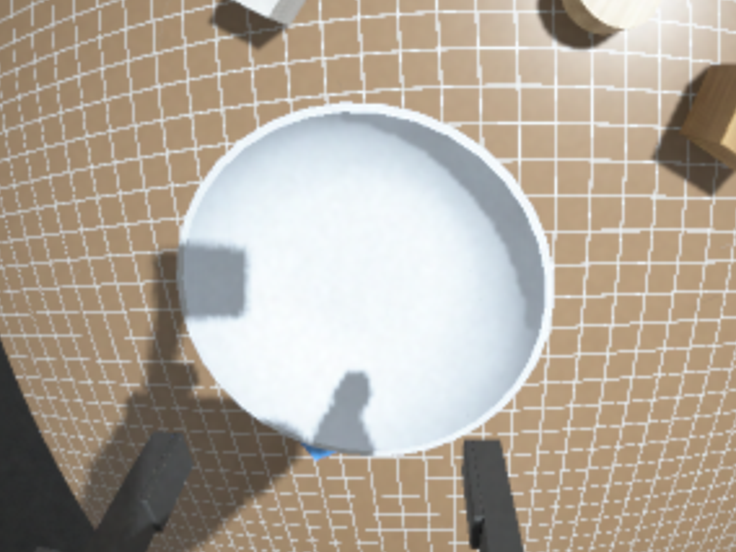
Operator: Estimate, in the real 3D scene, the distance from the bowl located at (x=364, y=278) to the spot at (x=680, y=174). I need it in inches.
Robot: 5.8 in
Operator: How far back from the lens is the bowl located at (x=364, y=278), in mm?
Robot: 213 mm
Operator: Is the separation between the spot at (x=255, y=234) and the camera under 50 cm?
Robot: yep
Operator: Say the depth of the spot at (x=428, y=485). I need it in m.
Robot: 0.258 m
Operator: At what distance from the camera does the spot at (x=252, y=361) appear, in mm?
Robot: 212 mm
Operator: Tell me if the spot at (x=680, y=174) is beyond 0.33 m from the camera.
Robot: nope
